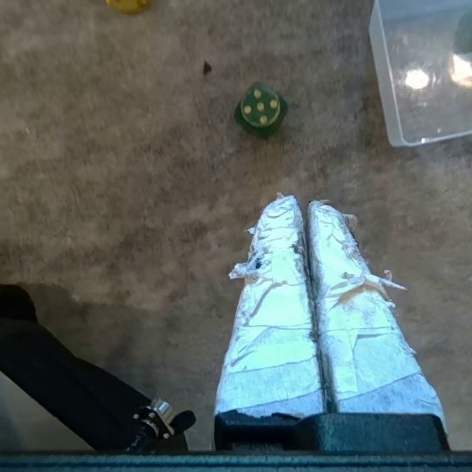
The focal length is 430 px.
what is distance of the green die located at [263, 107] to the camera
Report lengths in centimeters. Roughly 49.0 centimeters.
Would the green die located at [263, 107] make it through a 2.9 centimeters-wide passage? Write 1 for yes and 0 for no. 0
